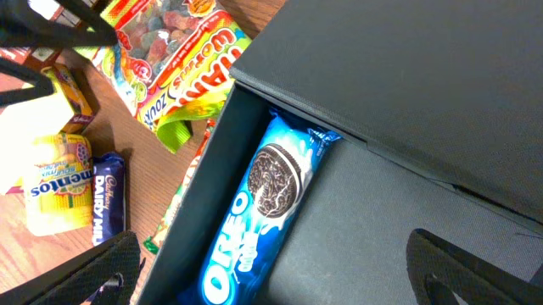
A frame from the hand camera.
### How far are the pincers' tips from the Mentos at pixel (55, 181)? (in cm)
25.3 cm

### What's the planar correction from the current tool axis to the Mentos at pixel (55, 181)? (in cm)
19.9 cm to the left, 5.9 cm down

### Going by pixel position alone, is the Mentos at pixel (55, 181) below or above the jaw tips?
above

